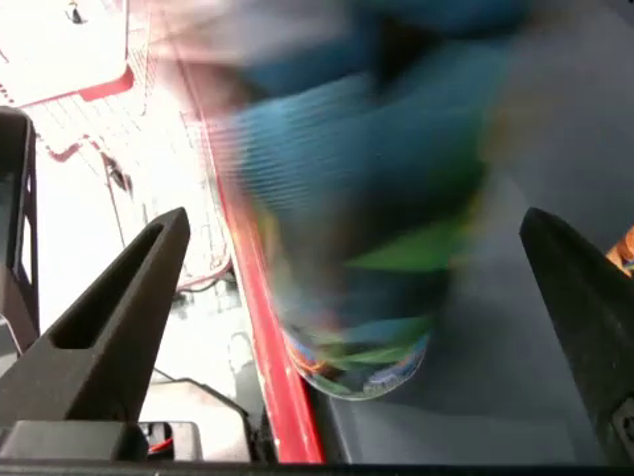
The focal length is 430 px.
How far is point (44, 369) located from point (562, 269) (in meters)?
0.107

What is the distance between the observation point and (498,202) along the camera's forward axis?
24.4 centimetres

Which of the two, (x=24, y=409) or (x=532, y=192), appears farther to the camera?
(x=532, y=192)

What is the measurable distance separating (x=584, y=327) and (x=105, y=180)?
143.9cm

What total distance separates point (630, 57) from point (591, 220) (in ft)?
0.478

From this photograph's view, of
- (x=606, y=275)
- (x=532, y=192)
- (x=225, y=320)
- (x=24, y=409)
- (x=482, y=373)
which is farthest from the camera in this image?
(x=225, y=320)

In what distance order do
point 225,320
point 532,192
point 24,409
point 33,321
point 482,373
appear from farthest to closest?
1. point 225,320
2. point 33,321
3. point 532,192
4. point 482,373
5. point 24,409

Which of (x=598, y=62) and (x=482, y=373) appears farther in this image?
(x=598, y=62)

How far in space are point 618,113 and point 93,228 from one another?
129.0 cm

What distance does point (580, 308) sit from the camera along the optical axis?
3.71 inches

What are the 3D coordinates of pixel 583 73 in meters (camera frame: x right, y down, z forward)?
(0.179, -0.111, 0.291)

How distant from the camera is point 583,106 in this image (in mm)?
276

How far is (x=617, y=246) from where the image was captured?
0.195 m

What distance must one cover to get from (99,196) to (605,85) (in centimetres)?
132.1

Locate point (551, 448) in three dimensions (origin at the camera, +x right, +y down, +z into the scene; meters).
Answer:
(0.094, 0.084, 0.173)

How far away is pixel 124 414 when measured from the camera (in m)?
0.085

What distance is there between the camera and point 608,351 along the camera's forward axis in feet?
0.276

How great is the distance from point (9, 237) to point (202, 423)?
1.977 feet

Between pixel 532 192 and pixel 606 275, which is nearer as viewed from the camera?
pixel 606 275

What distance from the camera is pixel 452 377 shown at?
0.624 ft

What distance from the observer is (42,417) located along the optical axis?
65mm

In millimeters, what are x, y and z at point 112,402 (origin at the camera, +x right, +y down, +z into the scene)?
(-38, 30, 80)

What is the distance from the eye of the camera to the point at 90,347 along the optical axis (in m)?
0.081
